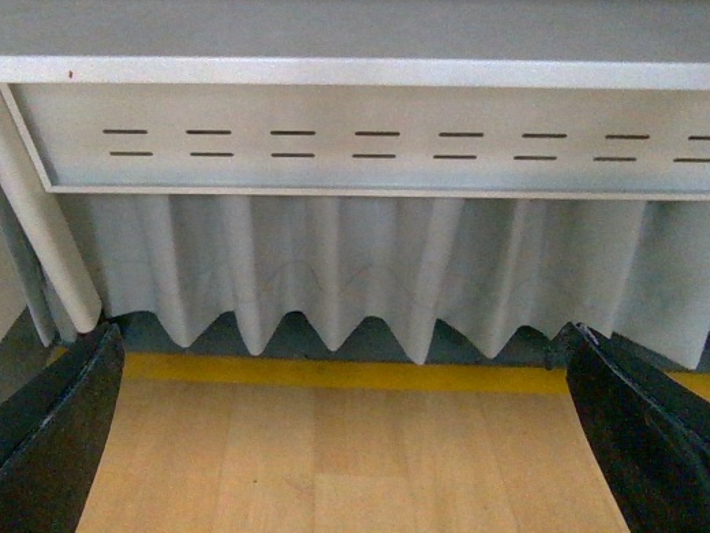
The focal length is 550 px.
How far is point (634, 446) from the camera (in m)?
0.080
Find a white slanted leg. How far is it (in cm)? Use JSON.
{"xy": [33, 219], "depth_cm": 59.8}
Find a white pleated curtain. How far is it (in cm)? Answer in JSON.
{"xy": [367, 268], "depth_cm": 76.3}
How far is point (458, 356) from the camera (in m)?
0.834
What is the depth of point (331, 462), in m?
0.700
